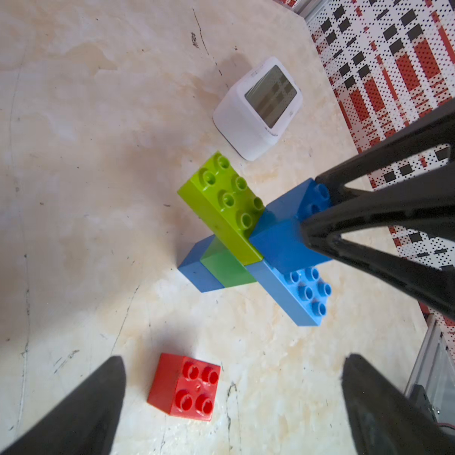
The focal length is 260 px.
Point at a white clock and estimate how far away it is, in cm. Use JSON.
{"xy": [261, 103], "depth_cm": 29.7}
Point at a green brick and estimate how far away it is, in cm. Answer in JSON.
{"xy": [218, 195], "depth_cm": 14.9}
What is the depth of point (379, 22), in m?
0.532
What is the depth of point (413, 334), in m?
0.491
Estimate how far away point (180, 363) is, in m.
0.171
